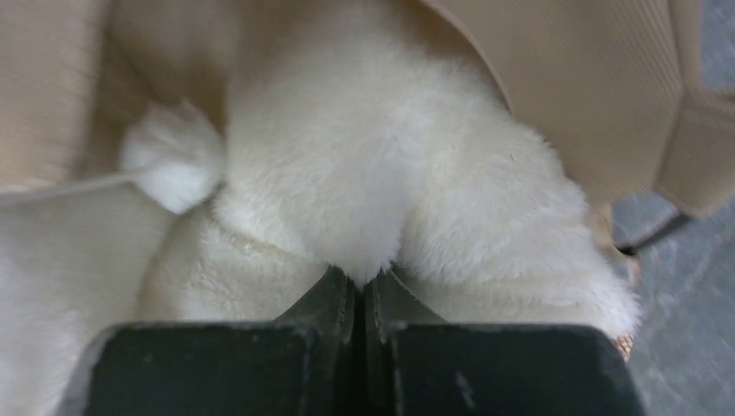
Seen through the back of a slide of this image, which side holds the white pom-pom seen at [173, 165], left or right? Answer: Right.
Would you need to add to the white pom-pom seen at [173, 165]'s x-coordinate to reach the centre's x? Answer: Yes.
